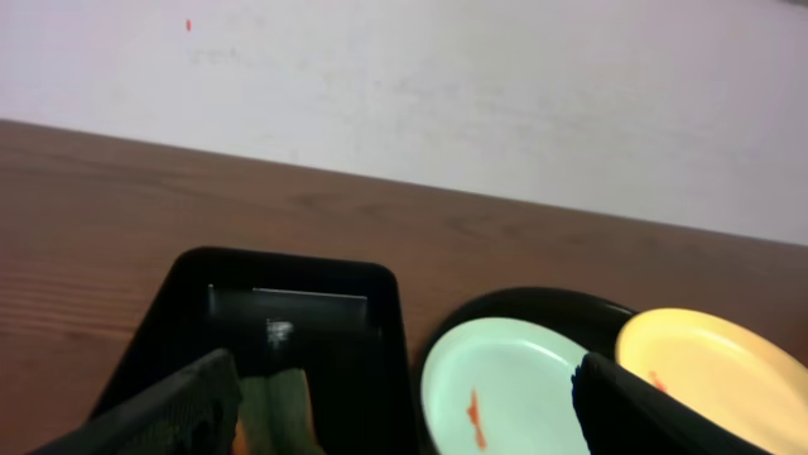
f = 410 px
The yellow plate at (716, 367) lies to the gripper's right.
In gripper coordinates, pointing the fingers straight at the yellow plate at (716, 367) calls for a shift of 308 mm right and 230 mm down.
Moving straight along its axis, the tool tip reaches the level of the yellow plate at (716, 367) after 233 mm.
